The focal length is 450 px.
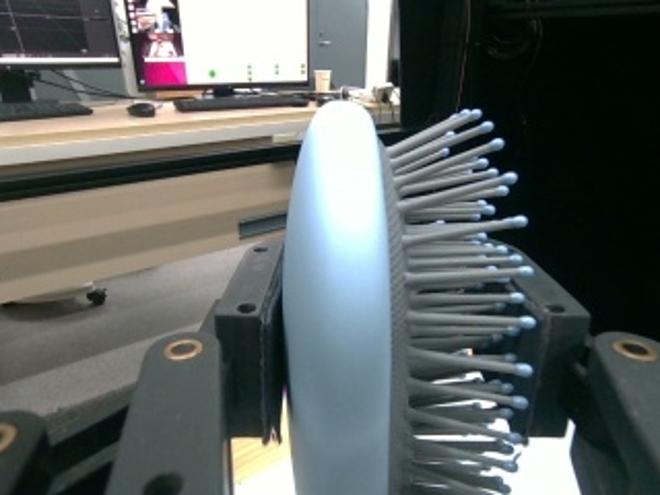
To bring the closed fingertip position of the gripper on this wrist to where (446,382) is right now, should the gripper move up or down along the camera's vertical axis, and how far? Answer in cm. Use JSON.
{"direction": "down", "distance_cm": 1.8}

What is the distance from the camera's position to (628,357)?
0.07 meters

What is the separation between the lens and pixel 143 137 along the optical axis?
114.0 cm

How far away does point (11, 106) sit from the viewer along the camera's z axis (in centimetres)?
131.2

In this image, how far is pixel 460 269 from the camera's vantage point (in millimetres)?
93

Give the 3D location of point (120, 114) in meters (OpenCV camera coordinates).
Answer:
(-0.609, -0.387, 1.300)

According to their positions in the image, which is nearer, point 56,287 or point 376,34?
point 56,287

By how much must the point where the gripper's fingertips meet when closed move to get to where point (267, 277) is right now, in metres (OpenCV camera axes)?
(-0.023, -0.001, -0.020)

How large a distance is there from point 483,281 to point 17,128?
1.33 metres

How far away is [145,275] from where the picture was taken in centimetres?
195.4

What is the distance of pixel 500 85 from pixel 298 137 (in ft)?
2.03

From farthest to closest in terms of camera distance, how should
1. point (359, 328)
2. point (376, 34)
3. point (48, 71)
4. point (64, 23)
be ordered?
point (376, 34)
point (48, 71)
point (64, 23)
point (359, 328)

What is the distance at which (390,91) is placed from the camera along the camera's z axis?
5.291ft

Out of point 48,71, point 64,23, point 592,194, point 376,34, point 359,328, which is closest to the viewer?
point 359,328

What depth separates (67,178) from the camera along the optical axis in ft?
2.76

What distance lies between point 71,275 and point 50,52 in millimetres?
674

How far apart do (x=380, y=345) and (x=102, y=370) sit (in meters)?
1.56

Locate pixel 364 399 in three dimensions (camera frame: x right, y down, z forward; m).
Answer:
(0.005, 0.024, 0.072)

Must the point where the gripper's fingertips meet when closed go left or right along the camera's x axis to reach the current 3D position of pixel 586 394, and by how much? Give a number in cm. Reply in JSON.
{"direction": "right", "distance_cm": 3.3}

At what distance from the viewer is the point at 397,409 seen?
0.07 m

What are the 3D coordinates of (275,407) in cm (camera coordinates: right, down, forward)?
(-1.0, 3.0, 8.5)

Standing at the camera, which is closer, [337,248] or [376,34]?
[337,248]

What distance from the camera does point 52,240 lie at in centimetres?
116.4

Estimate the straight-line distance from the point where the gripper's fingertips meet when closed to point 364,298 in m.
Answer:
0.04

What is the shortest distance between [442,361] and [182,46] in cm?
160.9

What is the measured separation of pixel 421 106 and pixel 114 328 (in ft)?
4.22

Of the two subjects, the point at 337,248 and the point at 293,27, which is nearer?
the point at 337,248
